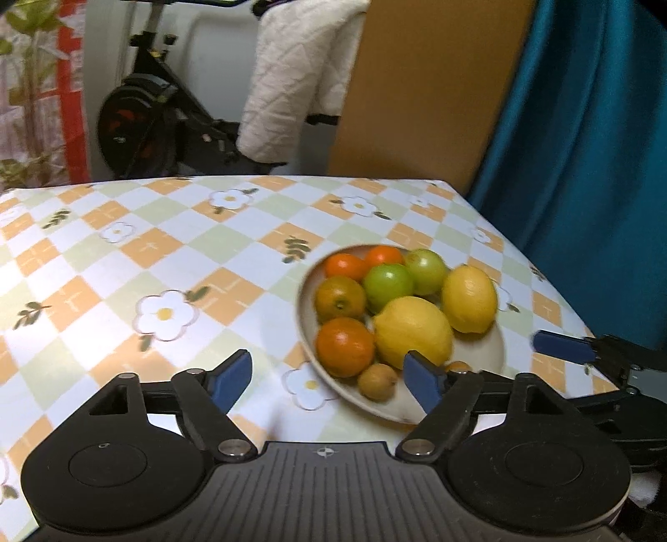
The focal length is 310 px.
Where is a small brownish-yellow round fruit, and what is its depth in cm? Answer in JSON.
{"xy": [376, 382], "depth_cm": 20.7}
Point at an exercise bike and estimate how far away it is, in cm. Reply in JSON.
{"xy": [154, 129], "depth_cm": 93.6}
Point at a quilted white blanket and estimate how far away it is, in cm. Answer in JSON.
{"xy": [309, 40], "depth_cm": 56.6}
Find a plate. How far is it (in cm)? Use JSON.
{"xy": [482, 352], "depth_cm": 26.0}
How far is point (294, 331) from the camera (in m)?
0.258
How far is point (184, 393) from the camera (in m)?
0.083
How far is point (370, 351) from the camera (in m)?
0.215
